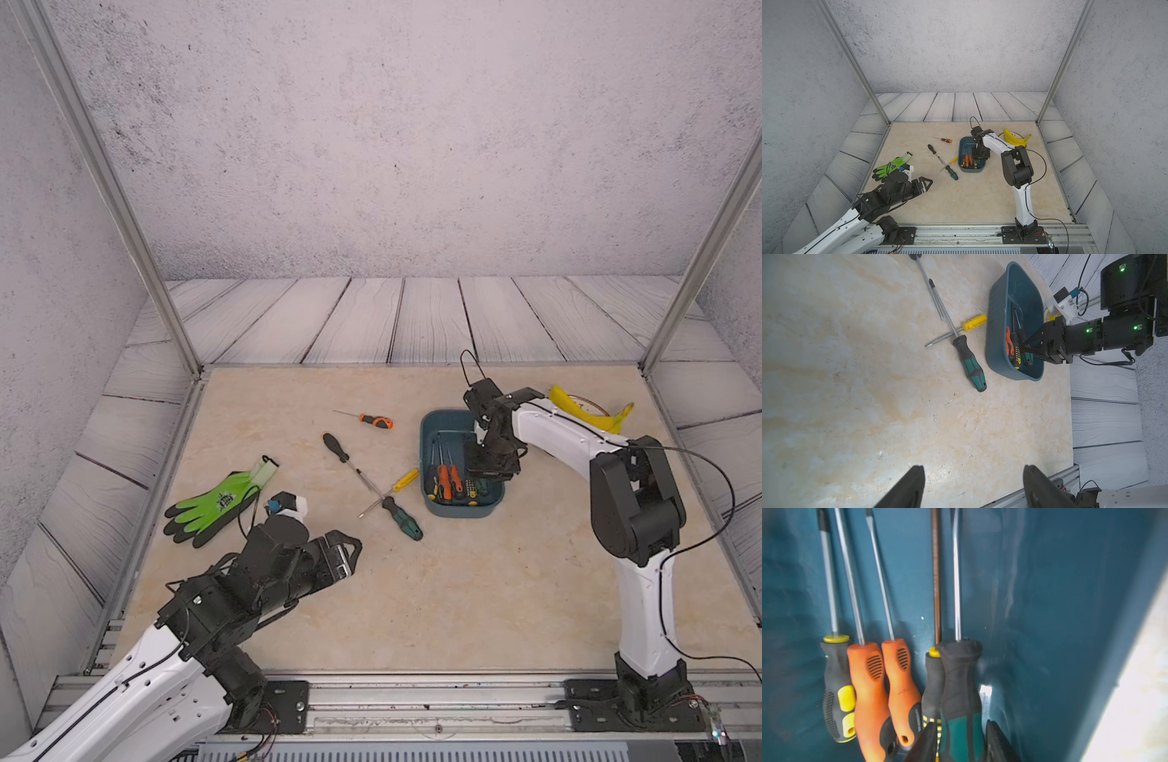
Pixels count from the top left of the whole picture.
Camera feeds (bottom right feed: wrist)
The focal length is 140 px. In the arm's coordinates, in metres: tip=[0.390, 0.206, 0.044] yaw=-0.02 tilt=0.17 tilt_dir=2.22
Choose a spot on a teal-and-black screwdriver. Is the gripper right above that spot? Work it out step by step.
Teal-and-black screwdriver: pixel (960, 694)
Going straight down, the gripper lands at: (966, 693)
Gap right in the image ≈ -0.001 m
Gap up in the image ≈ 0.030 m
Image right, in the arm's axes = (cos(yaw), sin(yaw)) = (cos(-0.02), sin(-0.02)) = (1.000, -0.020)
Image up, in the arm's axes = (-sin(yaw), cos(yaw)) = (0.020, 1.000)
Move = gap right × image right + gap up × image up = -0.001 × (1.000, -0.020) + 0.030 × (0.020, 1.000) = (0.000, 0.030) m
Goal = tip + move = (0.390, 0.206) + (0.000, 0.030) = (0.390, 0.236) m
Length of the move = √(0.000² + 0.030²) = 0.030 m
Lined up (within 0.02 m)? 0.030 ≥ 0.02, so no
